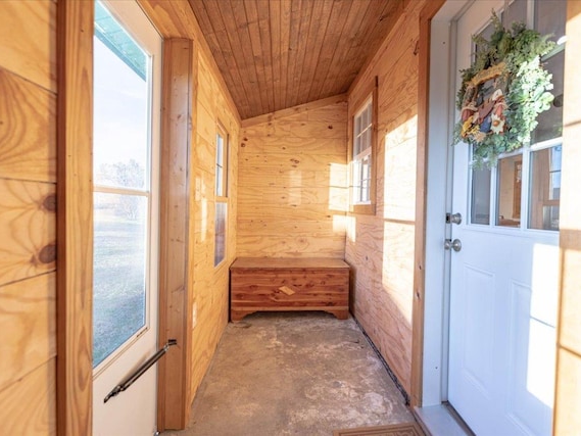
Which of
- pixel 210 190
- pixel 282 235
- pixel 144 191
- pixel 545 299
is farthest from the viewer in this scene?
pixel 282 235

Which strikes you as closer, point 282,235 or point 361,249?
point 361,249

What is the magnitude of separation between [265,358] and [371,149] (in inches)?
80.0

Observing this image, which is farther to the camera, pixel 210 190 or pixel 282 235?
pixel 282 235

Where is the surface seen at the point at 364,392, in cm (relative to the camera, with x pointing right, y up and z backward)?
(49, -115, -184)

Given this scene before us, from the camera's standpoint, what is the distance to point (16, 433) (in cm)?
60

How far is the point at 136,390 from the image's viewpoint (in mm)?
1301

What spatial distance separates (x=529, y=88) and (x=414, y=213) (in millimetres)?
856

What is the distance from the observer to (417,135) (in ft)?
5.48

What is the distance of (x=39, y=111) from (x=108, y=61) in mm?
542

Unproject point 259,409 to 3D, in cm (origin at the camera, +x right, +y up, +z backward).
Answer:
(-18, -115, -170)

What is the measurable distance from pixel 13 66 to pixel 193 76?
1037mm

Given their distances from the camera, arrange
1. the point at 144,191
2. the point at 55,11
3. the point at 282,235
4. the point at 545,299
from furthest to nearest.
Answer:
the point at 282,235
the point at 144,191
the point at 545,299
the point at 55,11

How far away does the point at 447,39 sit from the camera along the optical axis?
5.01 feet

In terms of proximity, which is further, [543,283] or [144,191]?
[144,191]

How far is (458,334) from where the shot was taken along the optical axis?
151 cm

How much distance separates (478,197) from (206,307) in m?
1.83

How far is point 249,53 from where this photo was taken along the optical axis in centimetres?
209

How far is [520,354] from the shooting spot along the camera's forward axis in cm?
112

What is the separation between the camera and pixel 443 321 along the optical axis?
1591mm

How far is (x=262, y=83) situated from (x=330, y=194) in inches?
61.7

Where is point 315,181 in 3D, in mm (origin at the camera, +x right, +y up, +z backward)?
(320, 473, -3628)

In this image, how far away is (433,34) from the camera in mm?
1540
